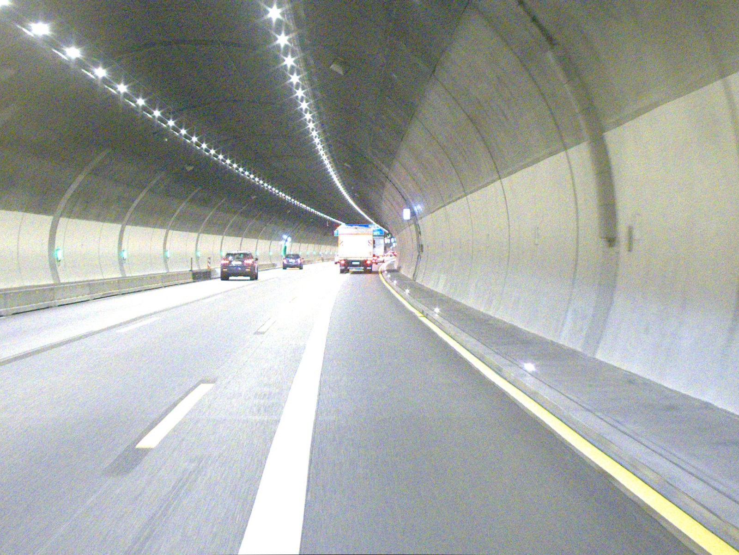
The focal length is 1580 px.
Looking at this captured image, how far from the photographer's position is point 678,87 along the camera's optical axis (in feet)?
54.7

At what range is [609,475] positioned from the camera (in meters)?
10.9

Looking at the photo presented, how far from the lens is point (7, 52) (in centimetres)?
4300

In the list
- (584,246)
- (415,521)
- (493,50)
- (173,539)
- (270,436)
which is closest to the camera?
(173,539)

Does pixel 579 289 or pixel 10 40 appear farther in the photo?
pixel 10 40

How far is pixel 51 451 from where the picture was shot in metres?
12.1

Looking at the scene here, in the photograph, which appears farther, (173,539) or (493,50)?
(493,50)

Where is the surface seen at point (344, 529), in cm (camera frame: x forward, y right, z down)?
(883, -14, 139)

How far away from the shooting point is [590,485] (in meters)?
10.5

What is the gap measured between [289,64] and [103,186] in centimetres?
2284

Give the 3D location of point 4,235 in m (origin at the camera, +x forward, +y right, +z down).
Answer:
(58.66, -13.57, -1.56)

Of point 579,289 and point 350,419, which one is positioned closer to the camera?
point 350,419

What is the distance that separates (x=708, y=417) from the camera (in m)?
13.5

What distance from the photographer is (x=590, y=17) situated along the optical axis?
19.2 meters

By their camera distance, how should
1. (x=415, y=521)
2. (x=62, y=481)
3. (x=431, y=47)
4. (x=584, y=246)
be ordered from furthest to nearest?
1. (x=431, y=47)
2. (x=584, y=246)
3. (x=62, y=481)
4. (x=415, y=521)

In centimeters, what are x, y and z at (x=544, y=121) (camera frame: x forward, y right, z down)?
(2681, 296, -261)

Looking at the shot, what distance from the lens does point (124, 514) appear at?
923cm

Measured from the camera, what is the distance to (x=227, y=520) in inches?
357

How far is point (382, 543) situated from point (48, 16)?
114 feet

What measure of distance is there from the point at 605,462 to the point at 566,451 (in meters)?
0.61

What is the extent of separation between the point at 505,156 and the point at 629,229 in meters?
13.6

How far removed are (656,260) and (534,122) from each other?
923 centimetres

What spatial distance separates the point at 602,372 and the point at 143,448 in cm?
777
